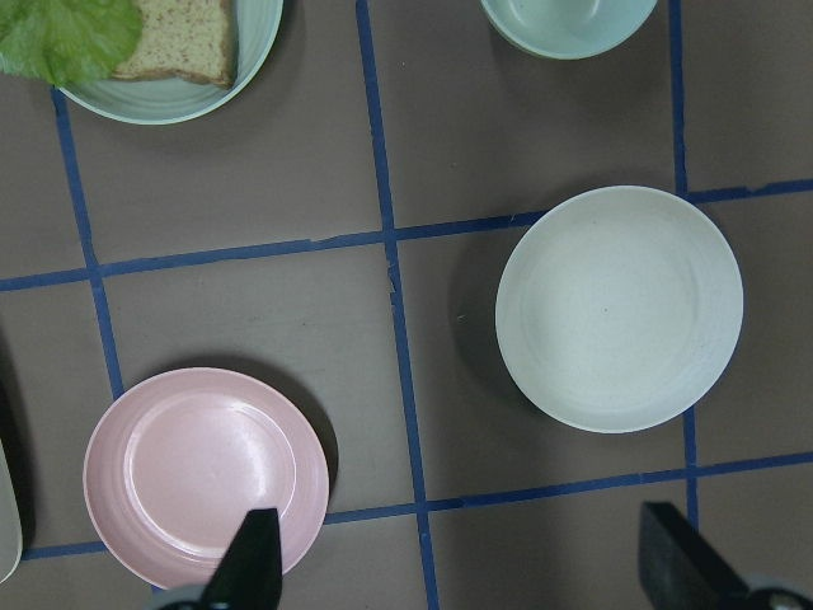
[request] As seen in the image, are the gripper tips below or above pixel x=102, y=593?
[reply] above
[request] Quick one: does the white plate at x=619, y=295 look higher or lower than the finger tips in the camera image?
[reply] higher
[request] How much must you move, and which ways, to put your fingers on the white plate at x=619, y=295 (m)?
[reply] 0.160 m right; 0.029 m up; 0.339 m forward
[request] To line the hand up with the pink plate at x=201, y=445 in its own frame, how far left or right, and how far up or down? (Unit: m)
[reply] 0.194 m left; 0.099 m down
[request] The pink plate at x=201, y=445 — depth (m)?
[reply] 0.505 m
